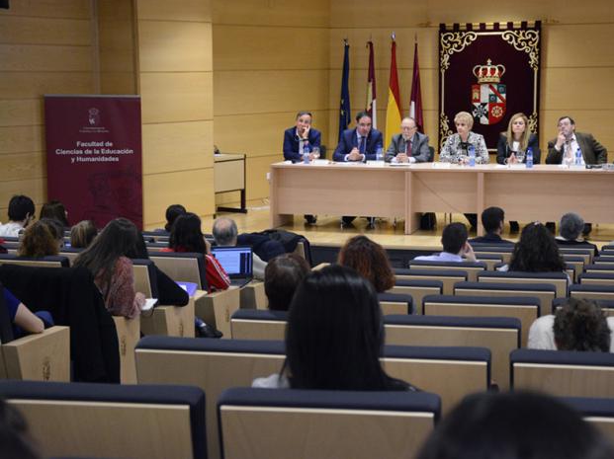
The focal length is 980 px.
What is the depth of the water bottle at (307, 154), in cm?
1057.4
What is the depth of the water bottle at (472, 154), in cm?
1015.6
